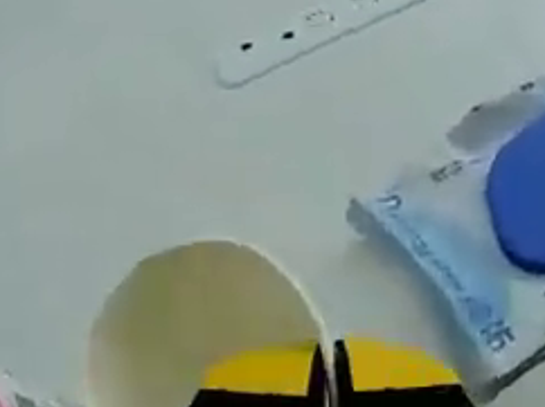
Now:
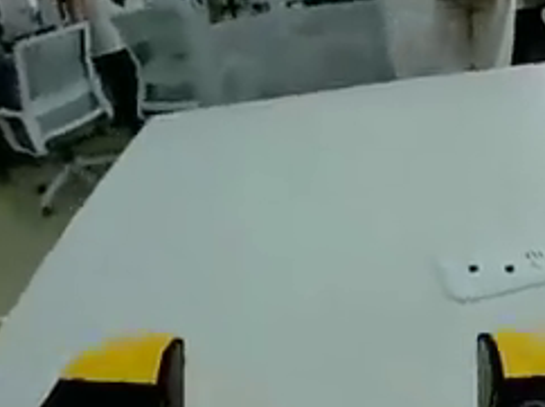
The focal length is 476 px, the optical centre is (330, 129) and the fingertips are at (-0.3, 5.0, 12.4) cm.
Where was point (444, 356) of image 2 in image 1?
[225, 145]
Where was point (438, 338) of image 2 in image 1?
[215, 130]
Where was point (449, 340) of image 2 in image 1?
[227, 129]
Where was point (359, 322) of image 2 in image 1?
[129, 146]
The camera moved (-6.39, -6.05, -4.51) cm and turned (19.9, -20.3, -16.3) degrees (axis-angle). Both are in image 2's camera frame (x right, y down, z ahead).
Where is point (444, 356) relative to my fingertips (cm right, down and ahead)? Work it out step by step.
Same point in image 1: (225, 145)
Lens distortion: too large to triangulate
Depth: about 31.9 cm
Right of the camera: about 8.5 cm
Down from the camera: about 17.0 cm
From the fingertips = (right, down, depth) - fingertips = (8.5, 17.0, 31.9) - (-0.3, 5.0, 12.4) = (8.8, 12.0, 19.5) cm
Between the fingers? no
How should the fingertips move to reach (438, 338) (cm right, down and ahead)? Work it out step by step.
Same point in image 1: (215, 130)
Lens distortion: too large to triangulate
Depth: about 33.6 cm
Right of the camera: about 8.3 cm
Down from the camera: about 16.2 cm
From the fingertips = (right, down, depth) - fingertips = (8.3, 16.2, 33.6) - (-0.3, 5.0, 12.4) = (8.6, 11.2, 21.2) cm
Between the fingers? no
